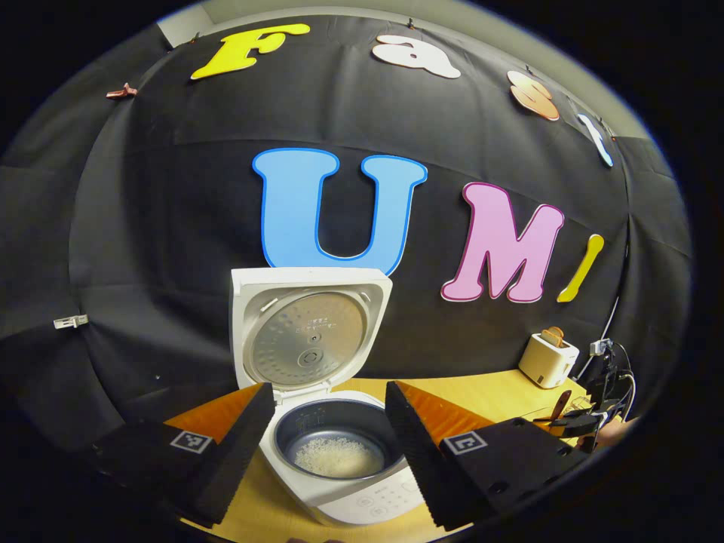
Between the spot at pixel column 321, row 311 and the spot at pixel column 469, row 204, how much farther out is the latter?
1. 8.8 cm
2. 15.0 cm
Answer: 2.
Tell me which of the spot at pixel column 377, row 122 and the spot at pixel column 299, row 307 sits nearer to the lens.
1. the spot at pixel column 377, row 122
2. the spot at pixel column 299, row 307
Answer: 2.
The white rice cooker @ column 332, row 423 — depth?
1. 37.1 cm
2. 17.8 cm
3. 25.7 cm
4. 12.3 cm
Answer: 1.
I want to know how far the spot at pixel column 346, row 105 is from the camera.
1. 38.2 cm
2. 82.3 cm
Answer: 1.
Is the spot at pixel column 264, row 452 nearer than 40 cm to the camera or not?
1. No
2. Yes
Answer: 2.
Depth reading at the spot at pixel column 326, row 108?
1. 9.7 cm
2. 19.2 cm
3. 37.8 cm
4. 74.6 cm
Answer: 3.
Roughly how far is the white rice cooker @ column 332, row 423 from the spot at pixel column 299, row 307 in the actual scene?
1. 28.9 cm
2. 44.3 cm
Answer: 1.
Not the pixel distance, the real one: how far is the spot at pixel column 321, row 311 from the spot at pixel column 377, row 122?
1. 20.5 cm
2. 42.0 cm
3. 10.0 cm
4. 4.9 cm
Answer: 2.
